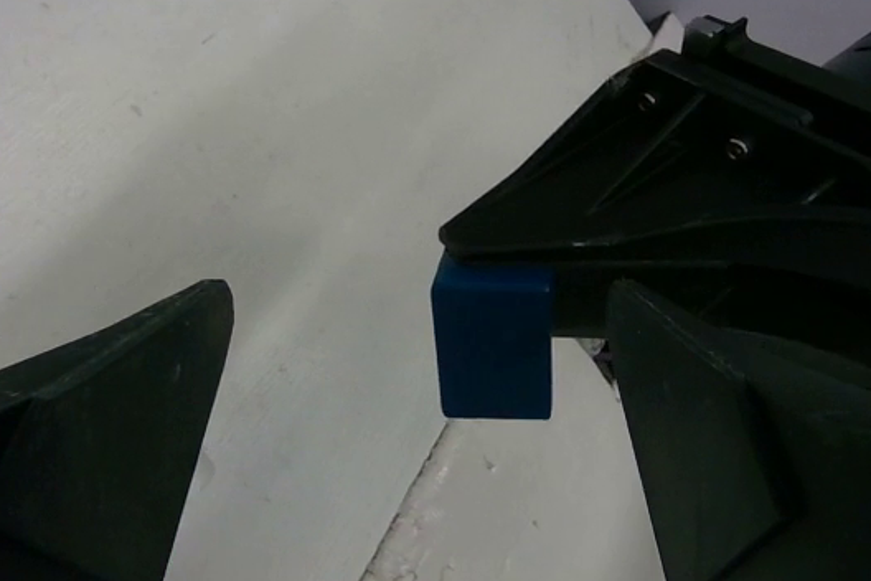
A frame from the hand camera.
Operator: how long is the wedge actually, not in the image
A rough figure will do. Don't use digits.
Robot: forty millimetres
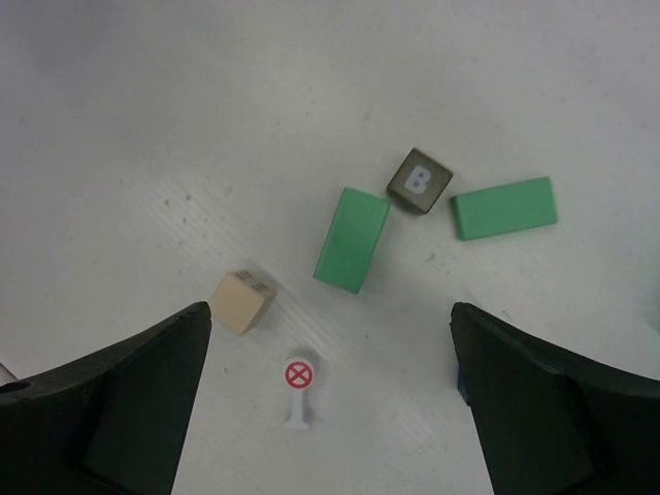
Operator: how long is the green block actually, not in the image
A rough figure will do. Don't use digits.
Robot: fifty-eight millimetres
